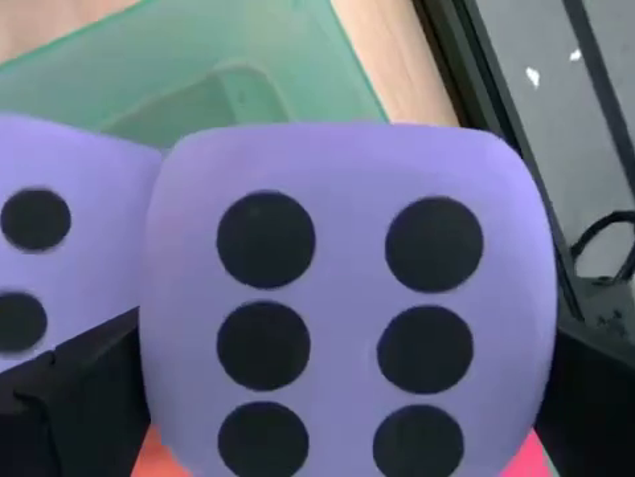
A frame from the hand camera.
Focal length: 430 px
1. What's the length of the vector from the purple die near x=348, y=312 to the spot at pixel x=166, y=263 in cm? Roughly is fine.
3 cm
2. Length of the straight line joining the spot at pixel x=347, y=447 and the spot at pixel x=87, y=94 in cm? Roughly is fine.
18 cm
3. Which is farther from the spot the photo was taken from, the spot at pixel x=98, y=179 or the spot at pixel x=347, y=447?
the spot at pixel x=98, y=179
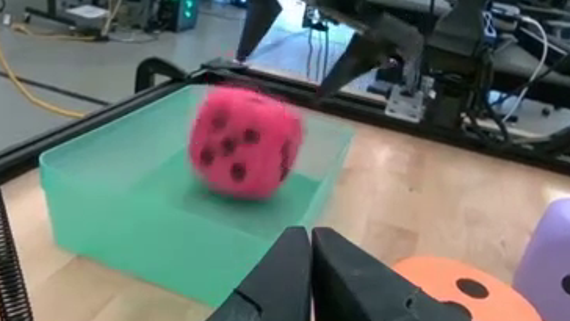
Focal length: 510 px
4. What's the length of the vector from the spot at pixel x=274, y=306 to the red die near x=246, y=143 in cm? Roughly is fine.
38 cm
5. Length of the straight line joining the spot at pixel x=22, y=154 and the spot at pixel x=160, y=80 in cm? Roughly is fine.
33 cm
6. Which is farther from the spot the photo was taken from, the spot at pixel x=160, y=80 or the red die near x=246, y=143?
the spot at pixel x=160, y=80
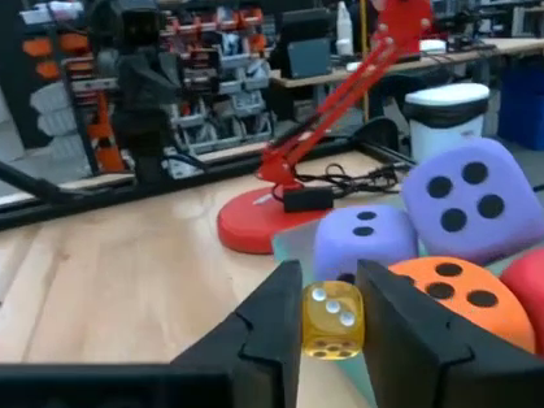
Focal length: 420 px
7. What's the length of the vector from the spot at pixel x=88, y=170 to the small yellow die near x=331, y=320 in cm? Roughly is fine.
261 cm
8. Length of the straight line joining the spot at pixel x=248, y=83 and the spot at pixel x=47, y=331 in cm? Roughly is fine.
185 cm
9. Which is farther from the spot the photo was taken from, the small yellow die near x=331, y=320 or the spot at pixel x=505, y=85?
the spot at pixel x=505, y=85
